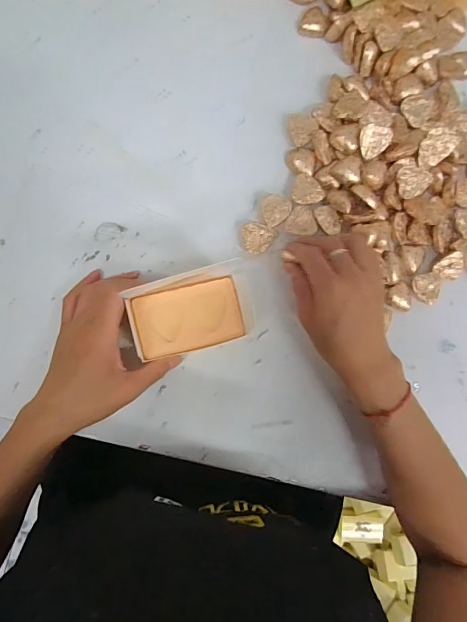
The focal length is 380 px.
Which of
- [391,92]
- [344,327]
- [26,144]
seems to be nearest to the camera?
[344,327]

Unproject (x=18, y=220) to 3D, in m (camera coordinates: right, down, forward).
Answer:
(-0.202, -0.084, 0.357)

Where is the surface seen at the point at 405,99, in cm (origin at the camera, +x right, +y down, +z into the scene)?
(18.4, -22.6, 40.9)

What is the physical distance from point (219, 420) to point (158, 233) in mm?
194

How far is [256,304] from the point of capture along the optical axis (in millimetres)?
385

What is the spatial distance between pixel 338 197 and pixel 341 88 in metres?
0.119

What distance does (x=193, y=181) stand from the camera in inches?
15.21

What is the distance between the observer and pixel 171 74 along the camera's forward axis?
394 mm

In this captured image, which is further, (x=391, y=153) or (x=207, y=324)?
(x=391, y=153)

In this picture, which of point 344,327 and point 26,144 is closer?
point 344,327

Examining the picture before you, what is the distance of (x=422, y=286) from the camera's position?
15.90 inches

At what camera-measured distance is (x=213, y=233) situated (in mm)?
388

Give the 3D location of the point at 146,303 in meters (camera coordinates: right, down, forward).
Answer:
(-0.077, -0.007, 0.337)

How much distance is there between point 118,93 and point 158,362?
273 millimetres

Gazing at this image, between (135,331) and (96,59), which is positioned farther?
(96,59)

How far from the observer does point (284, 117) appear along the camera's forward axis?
403 millimetres

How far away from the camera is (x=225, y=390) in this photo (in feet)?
1.242

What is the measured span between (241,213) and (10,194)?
22.1 centimetres

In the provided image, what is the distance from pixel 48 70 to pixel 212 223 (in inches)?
8.54

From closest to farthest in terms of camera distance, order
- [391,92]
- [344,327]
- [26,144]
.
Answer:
[344,327] < [26,144] < [391,92]

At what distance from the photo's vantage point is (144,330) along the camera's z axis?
339 millimetres

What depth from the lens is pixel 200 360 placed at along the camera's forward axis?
37.3cm

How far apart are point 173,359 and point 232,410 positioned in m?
0.082
